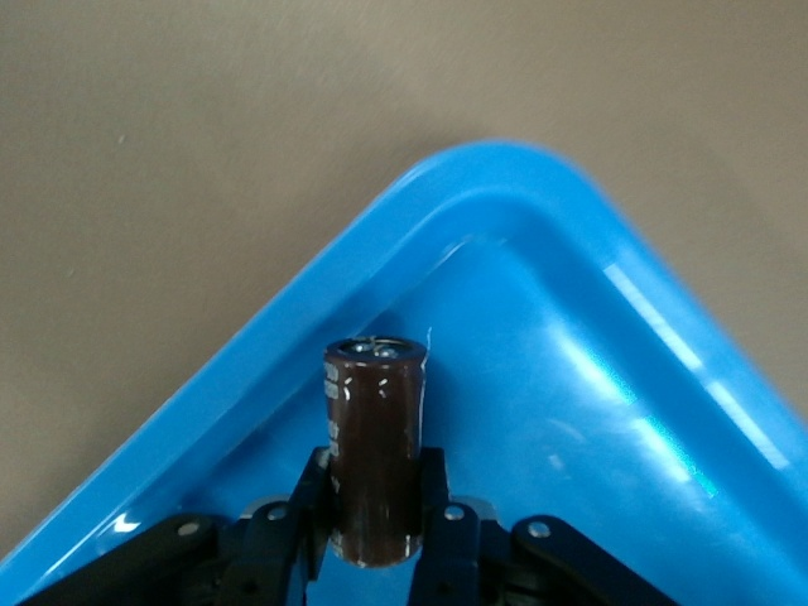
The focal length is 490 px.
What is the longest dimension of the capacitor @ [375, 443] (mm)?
64 mm.
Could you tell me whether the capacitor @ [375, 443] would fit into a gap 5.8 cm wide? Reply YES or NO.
YES.
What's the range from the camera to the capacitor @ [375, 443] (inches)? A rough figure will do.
5 in.
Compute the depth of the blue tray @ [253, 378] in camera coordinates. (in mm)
136 mm.
